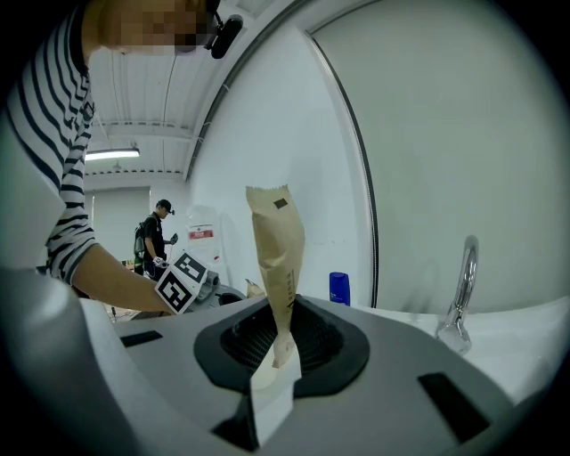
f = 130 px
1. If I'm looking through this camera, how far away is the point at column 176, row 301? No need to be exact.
17 cm
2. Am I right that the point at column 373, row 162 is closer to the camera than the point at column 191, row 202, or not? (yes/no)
yes
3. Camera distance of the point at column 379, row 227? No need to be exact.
42 cm
